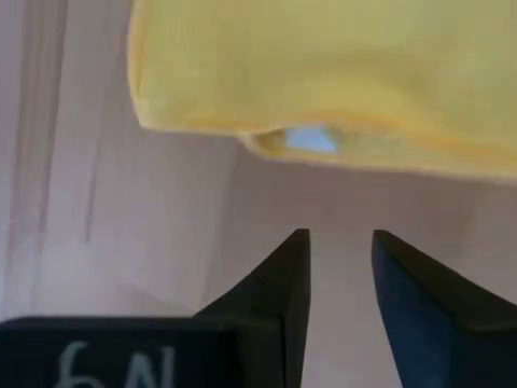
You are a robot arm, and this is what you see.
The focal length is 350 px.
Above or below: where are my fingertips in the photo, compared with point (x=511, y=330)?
Above.
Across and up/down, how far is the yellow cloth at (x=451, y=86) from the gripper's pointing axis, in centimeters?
4.0 cm right and 4.9 cm up.
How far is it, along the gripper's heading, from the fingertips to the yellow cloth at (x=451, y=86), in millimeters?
About 25 mm.
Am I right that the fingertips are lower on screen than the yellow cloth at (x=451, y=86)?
Yes.
